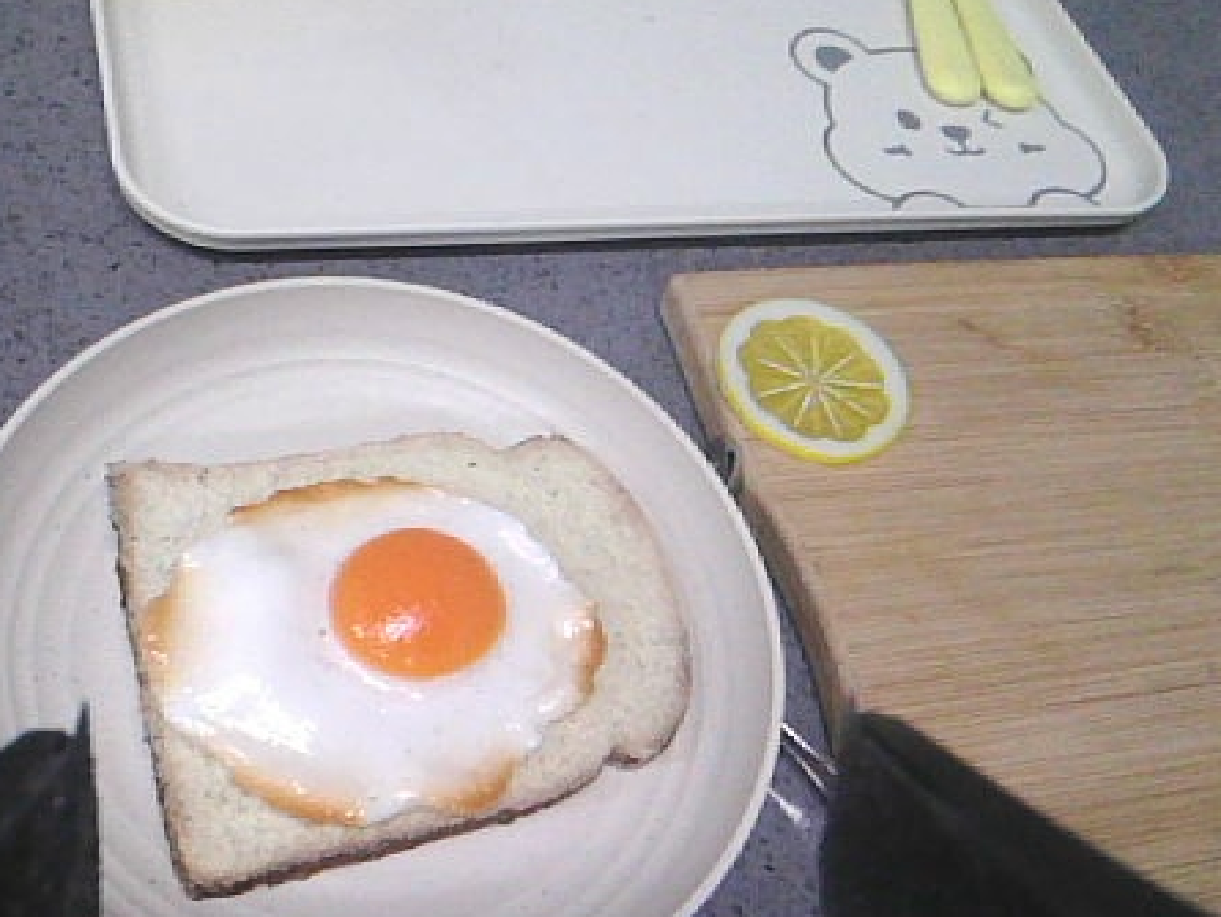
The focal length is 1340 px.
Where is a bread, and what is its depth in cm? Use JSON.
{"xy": [231, 841], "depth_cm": 28.6}
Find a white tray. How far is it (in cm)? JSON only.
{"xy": [414, 69], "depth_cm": 46.2}
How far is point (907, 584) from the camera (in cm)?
36.2
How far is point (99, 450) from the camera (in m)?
0.342
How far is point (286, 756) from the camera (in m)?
0.292
